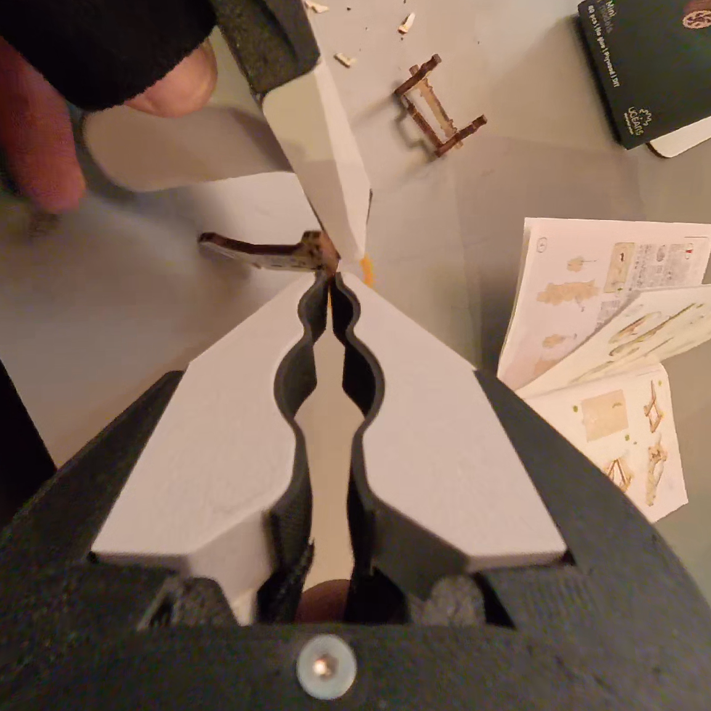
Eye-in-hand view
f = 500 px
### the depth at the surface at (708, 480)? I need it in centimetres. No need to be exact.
35 centimetres

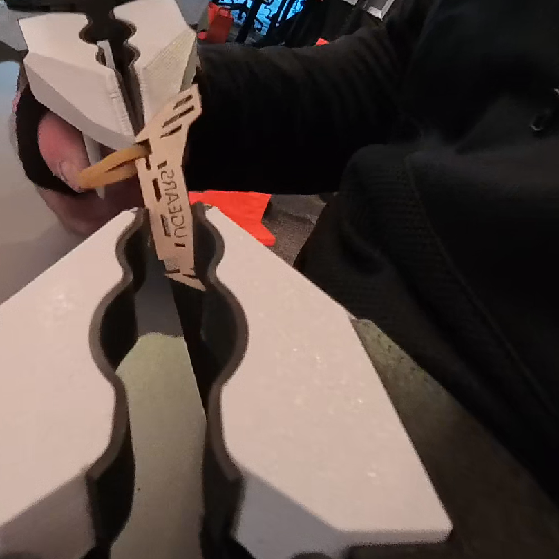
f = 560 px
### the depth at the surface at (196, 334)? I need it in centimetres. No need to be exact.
30 centimetres

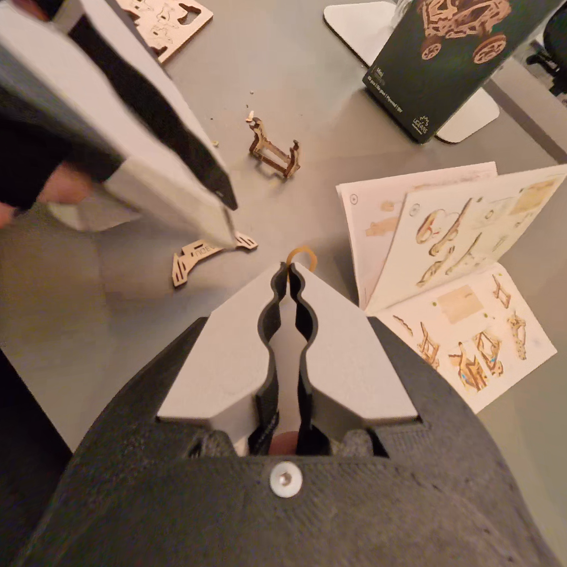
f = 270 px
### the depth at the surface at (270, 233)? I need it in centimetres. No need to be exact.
19 centimetres

